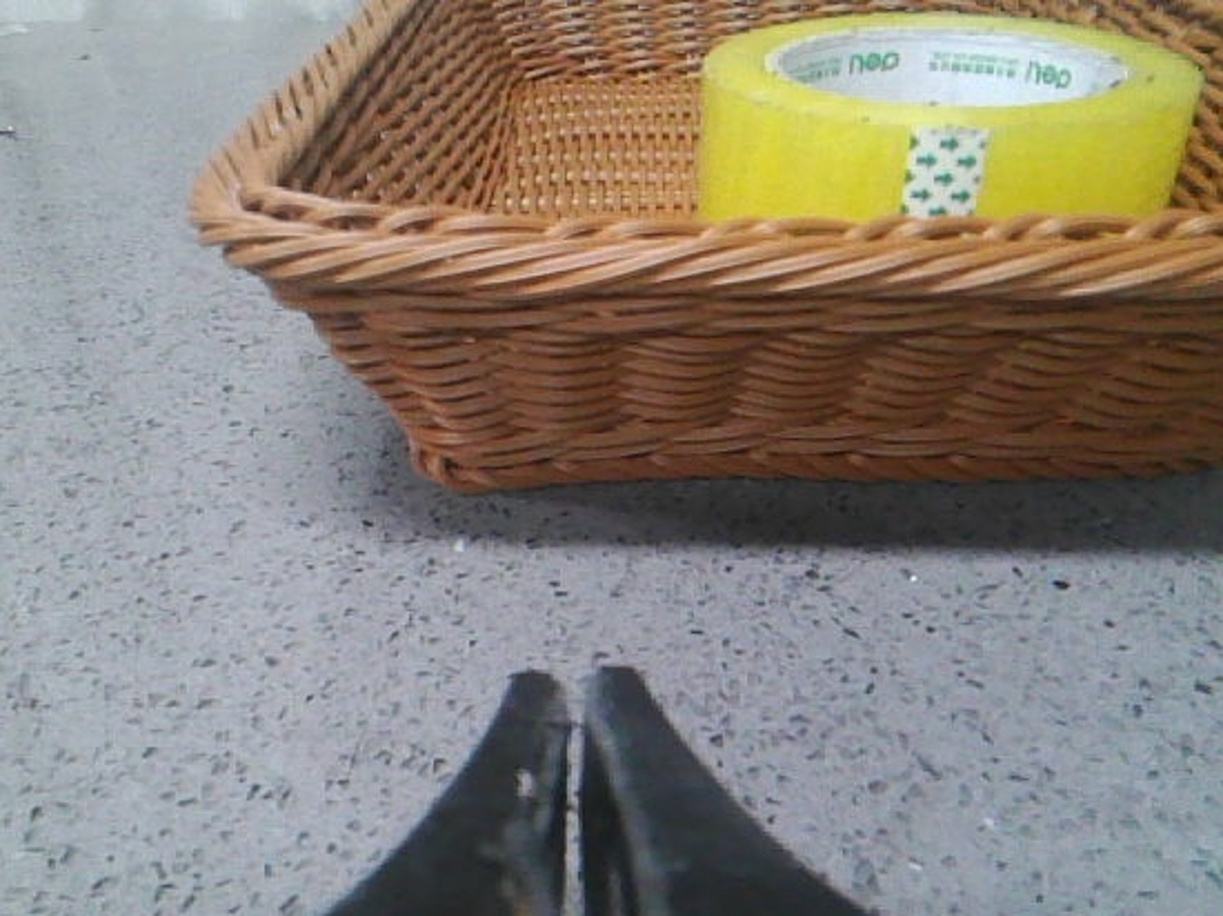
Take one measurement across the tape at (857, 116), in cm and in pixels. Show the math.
Real span: about 10.4 cm
Opposite edges: (703, 116), (1192, 116)
Span in the image = 1192 - 703 = 489 px
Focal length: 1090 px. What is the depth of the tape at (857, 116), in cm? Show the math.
Depth = focal length * real span / span in the image = 1090 * 10.4 / 489 = 23.2 cm
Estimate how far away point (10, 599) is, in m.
0.208
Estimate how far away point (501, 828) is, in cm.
7.9
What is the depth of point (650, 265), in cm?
16.8
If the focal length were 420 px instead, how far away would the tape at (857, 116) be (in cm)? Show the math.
Depth = focal length * real span / span in the image = 420 * 10.4 / 489 = 8.9 cm
